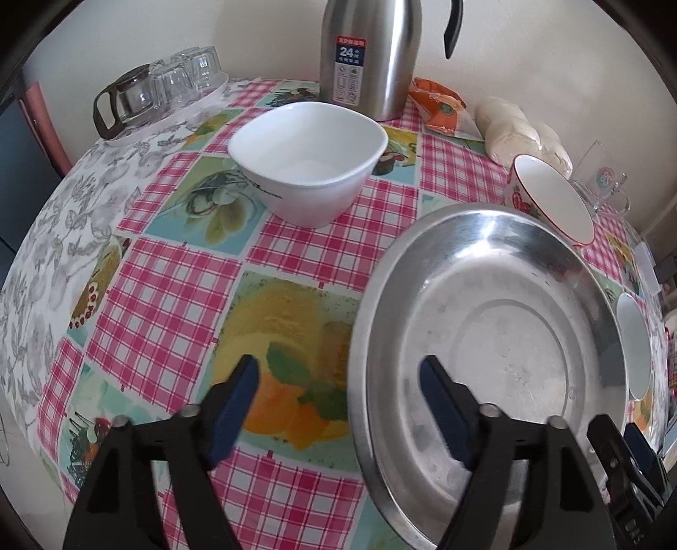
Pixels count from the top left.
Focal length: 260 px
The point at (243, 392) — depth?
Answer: 88 mm
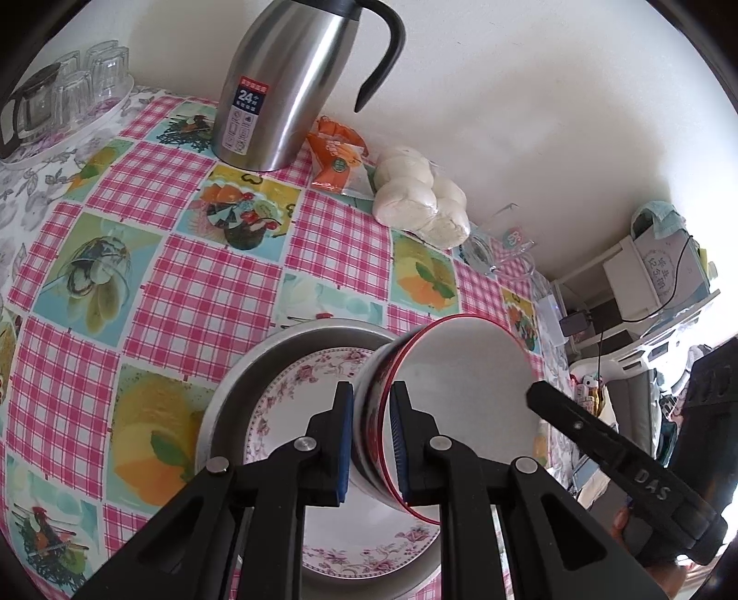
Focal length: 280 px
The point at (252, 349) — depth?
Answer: 174 mm
